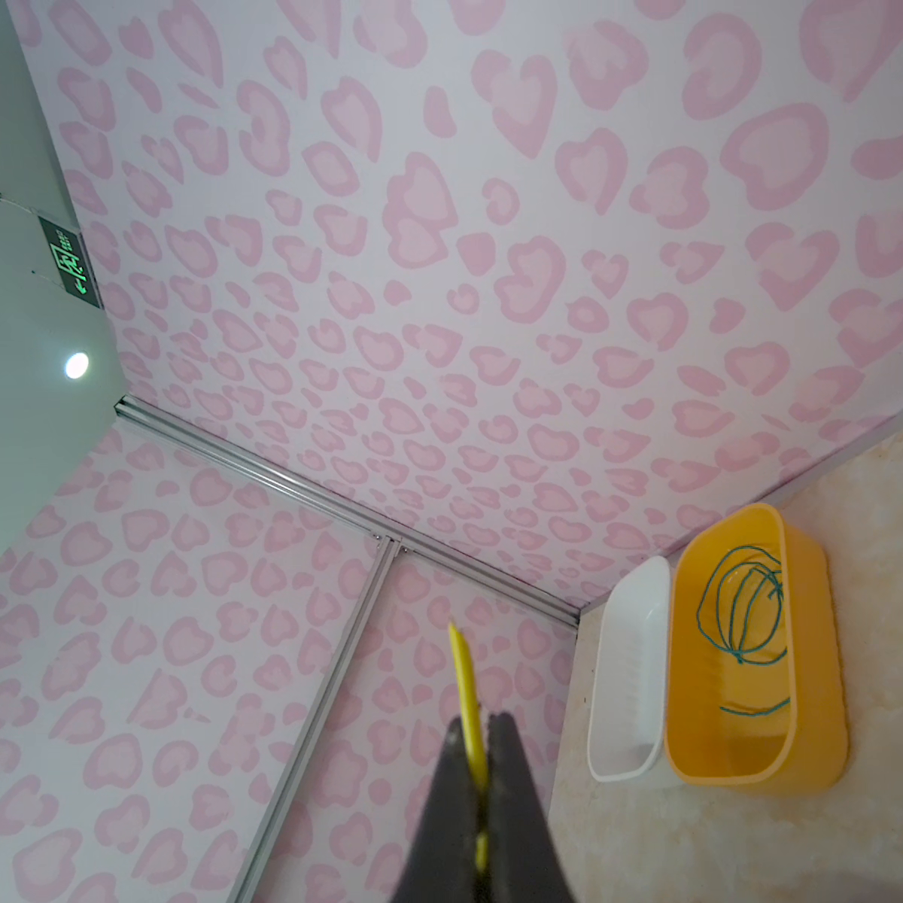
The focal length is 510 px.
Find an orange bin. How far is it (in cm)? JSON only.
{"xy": [785, 750], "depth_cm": 37.5}
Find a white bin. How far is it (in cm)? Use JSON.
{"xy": [629, 688], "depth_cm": 68.3}
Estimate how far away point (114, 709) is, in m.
0.751
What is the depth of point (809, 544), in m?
0.477
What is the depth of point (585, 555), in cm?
87.8
